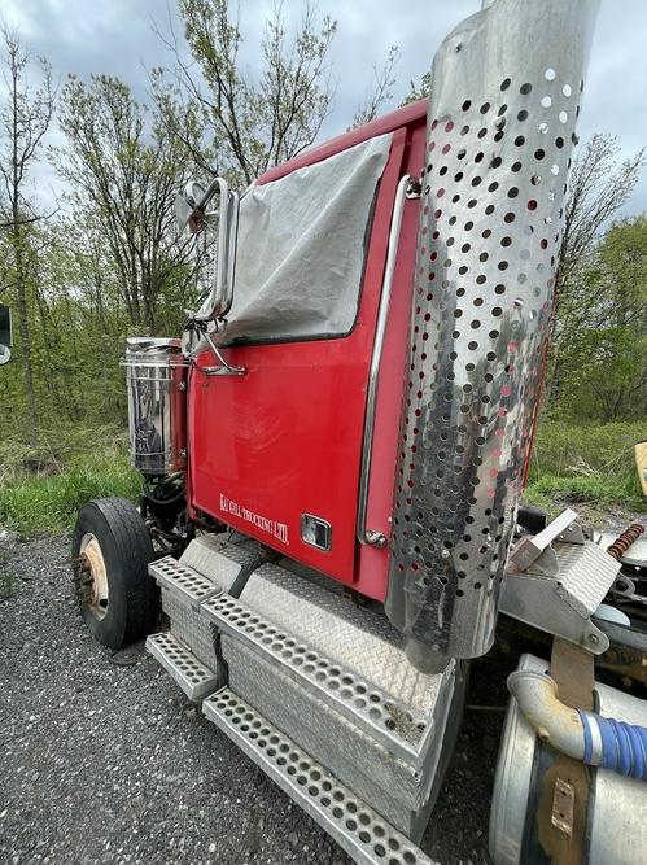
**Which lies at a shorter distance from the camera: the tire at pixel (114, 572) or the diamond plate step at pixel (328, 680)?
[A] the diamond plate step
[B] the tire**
[A]

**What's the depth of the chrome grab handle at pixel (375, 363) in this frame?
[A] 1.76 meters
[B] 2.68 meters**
[A]

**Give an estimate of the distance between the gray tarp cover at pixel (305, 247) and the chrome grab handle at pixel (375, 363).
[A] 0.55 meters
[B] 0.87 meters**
[A]

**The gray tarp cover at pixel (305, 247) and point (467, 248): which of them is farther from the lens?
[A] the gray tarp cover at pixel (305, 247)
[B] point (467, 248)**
[A]

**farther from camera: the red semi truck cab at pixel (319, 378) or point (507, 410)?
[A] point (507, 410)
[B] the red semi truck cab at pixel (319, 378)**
[B]

